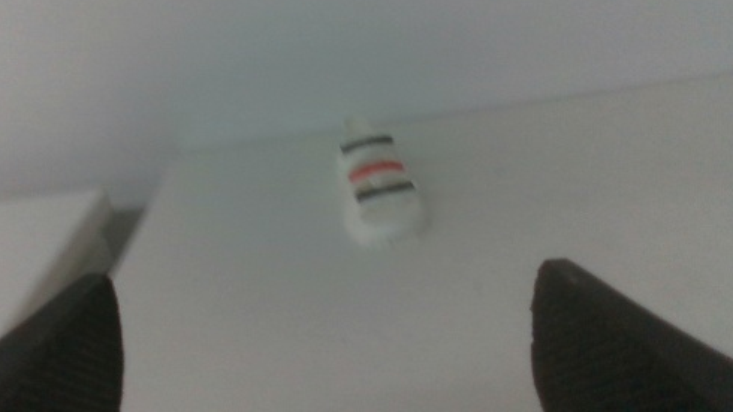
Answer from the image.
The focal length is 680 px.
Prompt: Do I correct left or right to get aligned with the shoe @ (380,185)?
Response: Right.

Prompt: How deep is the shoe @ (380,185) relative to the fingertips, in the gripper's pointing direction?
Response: Approx. 0.327 m.

